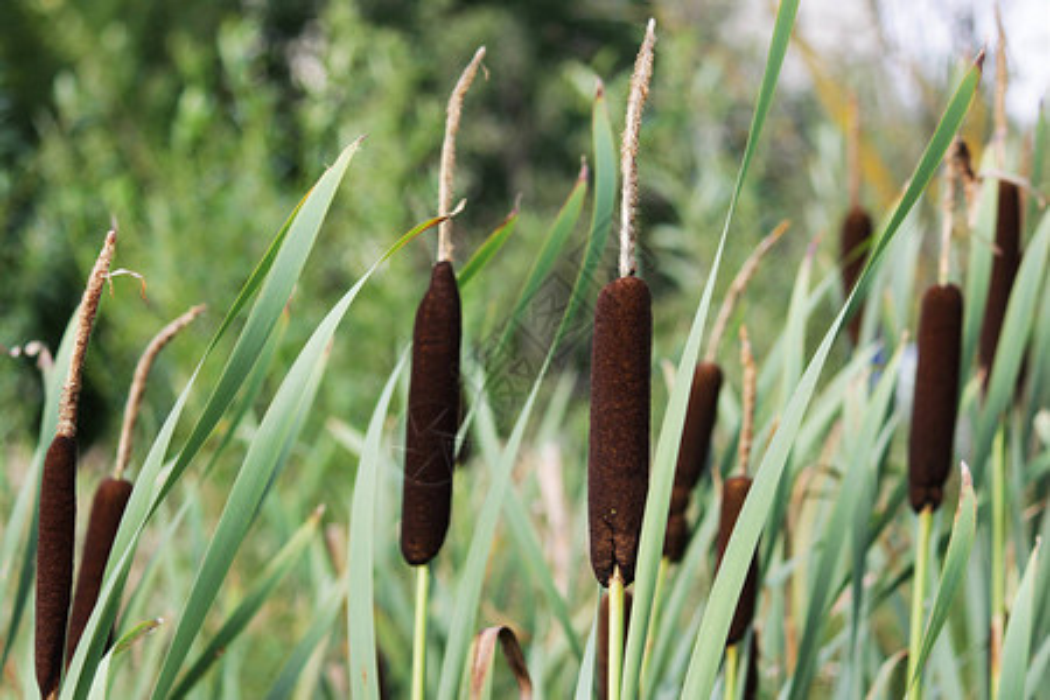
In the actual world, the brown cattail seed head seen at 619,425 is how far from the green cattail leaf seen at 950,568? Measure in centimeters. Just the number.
23.5
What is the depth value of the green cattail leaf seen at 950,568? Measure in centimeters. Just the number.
97.2
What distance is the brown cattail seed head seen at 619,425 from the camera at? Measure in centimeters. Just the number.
88.4
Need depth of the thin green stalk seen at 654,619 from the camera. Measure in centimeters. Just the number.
120.3
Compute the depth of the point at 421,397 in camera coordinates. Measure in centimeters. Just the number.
98.8
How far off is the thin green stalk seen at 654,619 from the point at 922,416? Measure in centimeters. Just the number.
24.3
